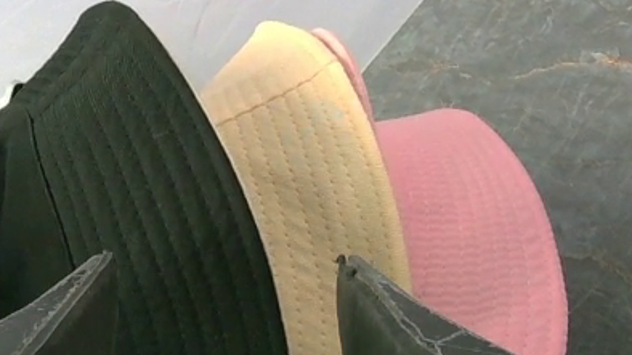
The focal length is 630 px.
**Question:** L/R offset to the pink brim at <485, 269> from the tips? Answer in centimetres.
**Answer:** 9.2 right

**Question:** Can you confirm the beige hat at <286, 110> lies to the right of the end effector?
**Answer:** Yes

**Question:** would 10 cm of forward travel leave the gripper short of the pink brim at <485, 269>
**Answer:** No

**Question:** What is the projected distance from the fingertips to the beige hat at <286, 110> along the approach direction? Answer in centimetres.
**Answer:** 8.9

